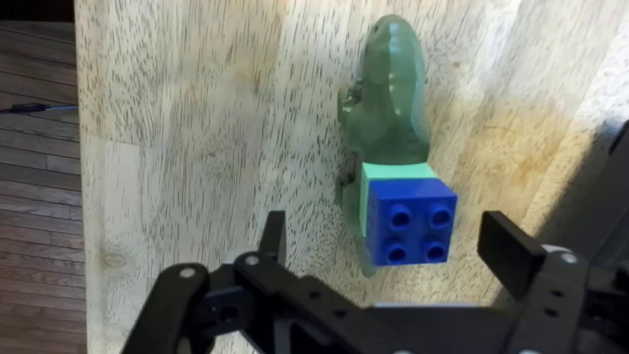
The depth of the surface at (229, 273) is 11.5 cm.
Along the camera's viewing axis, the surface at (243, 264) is 11.2 cm out.
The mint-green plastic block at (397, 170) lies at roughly 17.2 cm from the camera.
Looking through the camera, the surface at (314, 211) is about 24.5 cm away.
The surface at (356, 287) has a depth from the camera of 27.5 cm.
